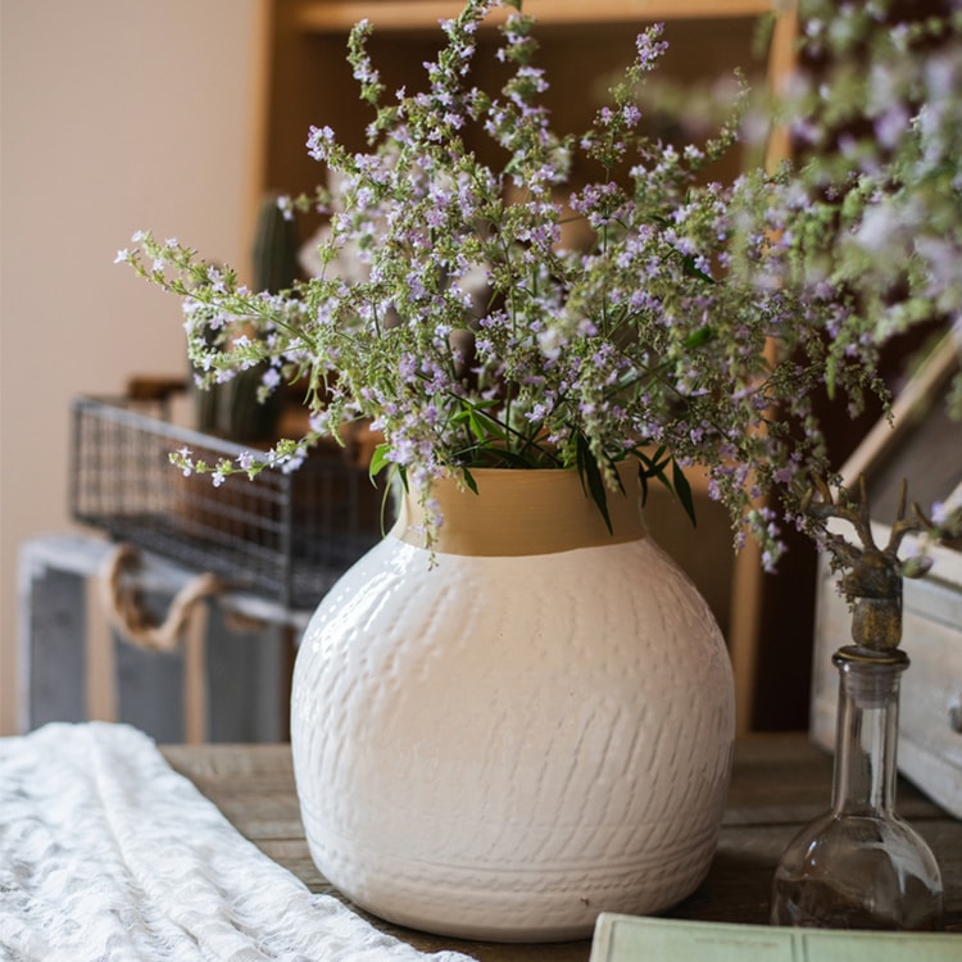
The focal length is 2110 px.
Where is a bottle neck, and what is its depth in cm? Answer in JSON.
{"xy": [867, 733], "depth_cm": 97.4}
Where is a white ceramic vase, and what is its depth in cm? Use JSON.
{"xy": [514, 717], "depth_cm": 98.8}
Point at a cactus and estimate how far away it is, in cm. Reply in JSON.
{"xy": [241, 391], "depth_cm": 180.3}
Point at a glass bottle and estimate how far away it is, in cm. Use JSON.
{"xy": [861, 820], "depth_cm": 98.0}
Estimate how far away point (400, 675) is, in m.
1.011
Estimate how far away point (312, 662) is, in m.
1.053
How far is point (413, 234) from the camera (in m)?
1.012
